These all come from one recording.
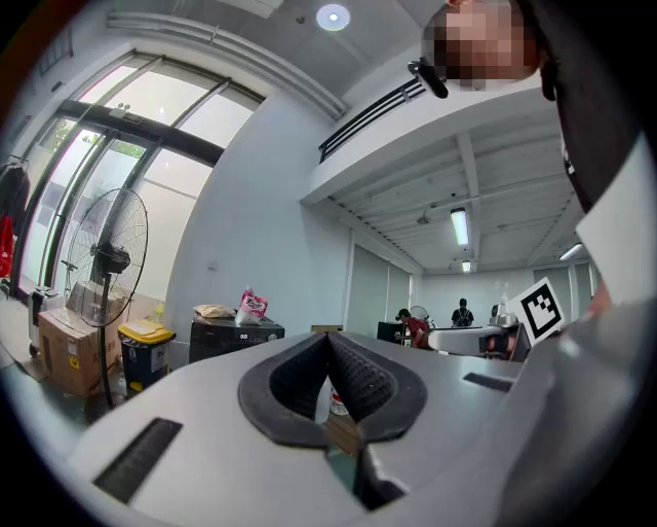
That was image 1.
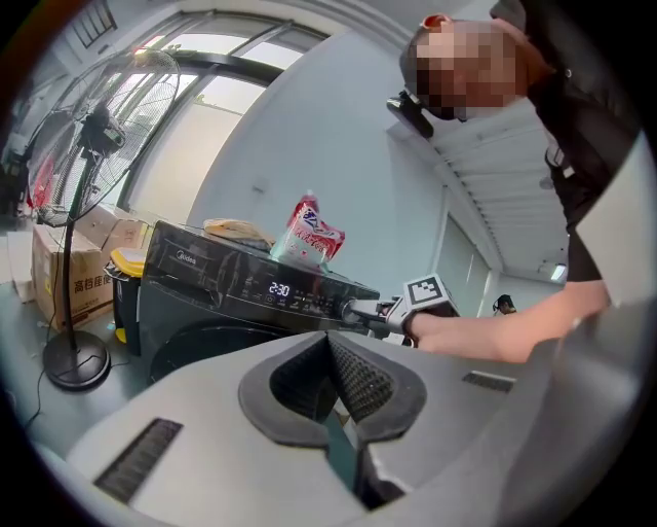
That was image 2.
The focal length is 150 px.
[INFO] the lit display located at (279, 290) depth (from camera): 0.31 m.
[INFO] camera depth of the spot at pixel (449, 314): 0.20 m.
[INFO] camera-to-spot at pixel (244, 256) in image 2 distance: 0.29 m.
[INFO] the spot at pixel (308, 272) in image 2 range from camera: 0.34 m.
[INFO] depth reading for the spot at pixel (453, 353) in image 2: 0.15 m.
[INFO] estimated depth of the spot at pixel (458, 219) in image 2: 2.09 m.
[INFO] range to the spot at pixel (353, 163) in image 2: 1.19 m.
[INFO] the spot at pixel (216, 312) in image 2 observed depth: 0.27 m.
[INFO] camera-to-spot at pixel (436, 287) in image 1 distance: 4.88 m.
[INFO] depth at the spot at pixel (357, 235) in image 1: 3.01 m.
